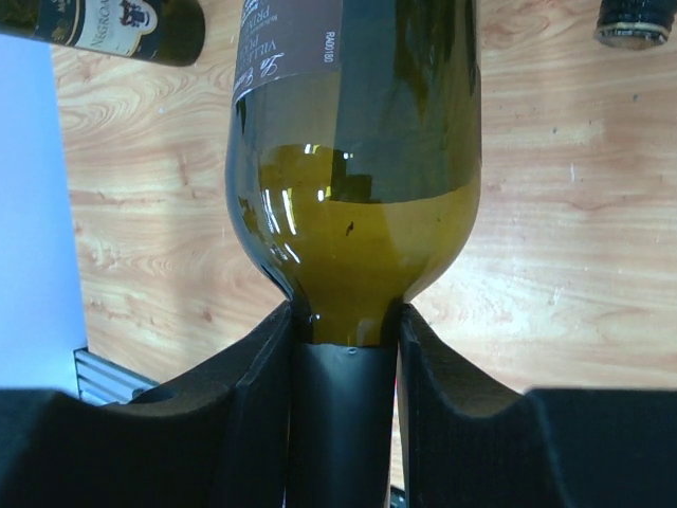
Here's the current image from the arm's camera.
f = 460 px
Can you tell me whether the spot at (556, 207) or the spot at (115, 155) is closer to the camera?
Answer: the spot at (556, 207)
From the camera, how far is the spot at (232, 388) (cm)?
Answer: 7.7 cm
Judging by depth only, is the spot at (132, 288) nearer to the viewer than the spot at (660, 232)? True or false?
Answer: false
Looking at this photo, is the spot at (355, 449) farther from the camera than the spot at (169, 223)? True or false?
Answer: false
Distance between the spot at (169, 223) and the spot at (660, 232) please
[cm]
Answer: 50.5 cm
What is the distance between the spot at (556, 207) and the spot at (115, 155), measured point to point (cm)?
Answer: 56.9 cm
